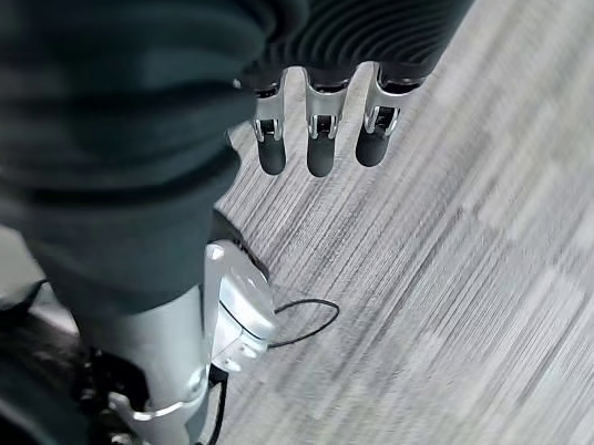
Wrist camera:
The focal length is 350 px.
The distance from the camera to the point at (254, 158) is 62.5 centimeters.
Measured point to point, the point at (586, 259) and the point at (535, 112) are 27.7 centimeters apart.
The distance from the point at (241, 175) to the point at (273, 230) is 11.2 centimeters.
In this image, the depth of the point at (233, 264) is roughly 34.3 centimeters.
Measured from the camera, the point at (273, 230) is 61.9 centimeters away.
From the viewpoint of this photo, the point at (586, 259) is 63.7 centimeters away.
